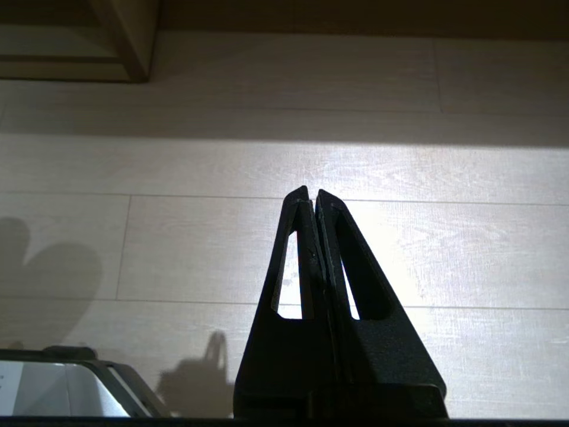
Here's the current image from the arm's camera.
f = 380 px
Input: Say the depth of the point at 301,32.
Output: It's about 83.5 centimetres away.
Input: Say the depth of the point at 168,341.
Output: It's about 64.4 centimetres away.
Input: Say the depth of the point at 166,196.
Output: It's about 72.2 centimetres away.
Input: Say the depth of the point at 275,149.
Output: It's about 75.3 centimetres away.
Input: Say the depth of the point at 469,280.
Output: It's about 68.3 centimetres away.
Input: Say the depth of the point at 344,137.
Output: It's about 76.3 centimetres away.
